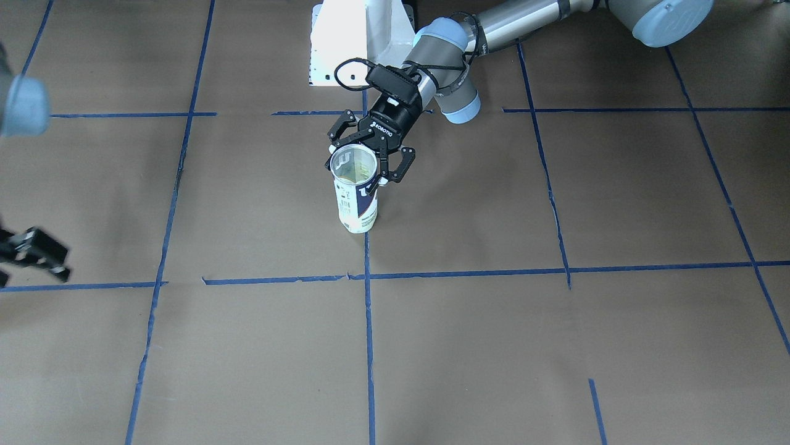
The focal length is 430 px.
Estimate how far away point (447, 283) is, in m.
0.839
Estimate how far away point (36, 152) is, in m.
0.914
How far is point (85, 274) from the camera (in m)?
0.812
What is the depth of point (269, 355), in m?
0.768
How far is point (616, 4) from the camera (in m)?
0.795
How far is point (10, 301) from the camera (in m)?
0.781
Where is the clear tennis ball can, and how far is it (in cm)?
(353, 166), 76.0 cm
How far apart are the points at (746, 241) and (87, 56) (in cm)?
155.5
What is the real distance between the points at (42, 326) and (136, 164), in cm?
35.4
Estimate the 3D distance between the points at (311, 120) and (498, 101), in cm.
44.6
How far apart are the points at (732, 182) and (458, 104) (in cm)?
67.8
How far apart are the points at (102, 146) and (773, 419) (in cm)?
141.6
